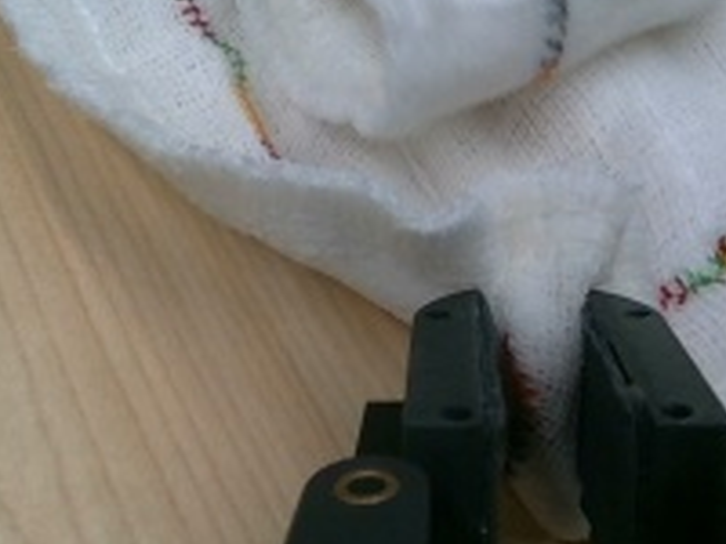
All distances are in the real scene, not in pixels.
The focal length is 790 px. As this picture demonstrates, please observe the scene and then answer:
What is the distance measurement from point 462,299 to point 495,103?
39 millimetres

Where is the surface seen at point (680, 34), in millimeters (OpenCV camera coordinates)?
(55, -41, 132)

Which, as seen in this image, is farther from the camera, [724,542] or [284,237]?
[284,237]

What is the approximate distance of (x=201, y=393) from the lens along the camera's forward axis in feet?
0.39

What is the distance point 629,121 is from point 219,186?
6.1cm

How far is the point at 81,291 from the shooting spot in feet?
0.41

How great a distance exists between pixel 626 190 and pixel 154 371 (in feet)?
0.23

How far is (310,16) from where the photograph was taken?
11.8 centimetres

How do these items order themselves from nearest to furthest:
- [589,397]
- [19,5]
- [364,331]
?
1. [589,397]
2. [364,331]
3. [19,5]

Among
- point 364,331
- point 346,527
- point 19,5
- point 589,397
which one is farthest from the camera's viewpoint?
point 19,5

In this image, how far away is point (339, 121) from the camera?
0.12 m

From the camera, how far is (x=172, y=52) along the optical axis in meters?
0.13

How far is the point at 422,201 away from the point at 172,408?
0.05 meters

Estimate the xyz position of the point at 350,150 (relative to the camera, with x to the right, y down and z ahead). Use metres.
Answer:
(-0.001, -0.018, 0.119)

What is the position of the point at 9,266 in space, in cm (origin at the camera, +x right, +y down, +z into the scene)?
(-5.2, -0.1, 12.6)

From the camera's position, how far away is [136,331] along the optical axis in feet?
0.40

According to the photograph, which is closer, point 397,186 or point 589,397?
point 589,397

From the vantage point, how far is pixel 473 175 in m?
0.12

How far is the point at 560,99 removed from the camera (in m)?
0.12

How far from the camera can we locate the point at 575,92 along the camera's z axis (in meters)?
0.12

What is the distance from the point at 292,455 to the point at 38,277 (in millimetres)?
47

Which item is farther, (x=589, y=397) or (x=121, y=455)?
(x=121, y=455)
